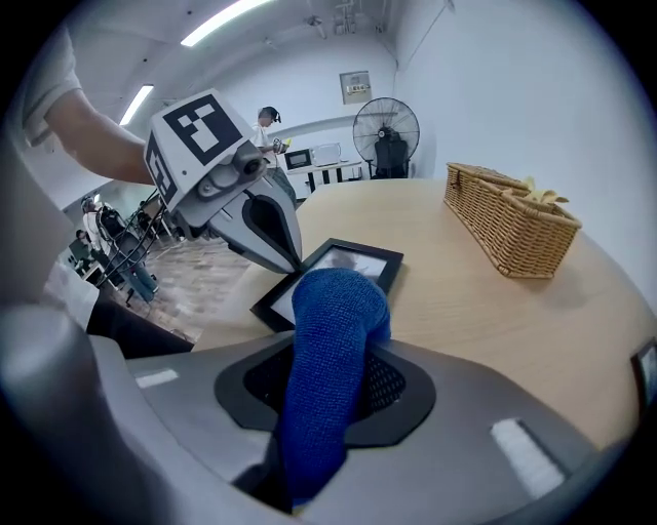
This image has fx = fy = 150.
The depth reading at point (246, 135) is eleven centimetres.
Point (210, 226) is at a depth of twelve centimetres.
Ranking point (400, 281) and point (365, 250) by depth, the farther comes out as point (365, 250).
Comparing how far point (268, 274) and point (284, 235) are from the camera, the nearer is point (284, 235).
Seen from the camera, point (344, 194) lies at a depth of fifty centimetres.
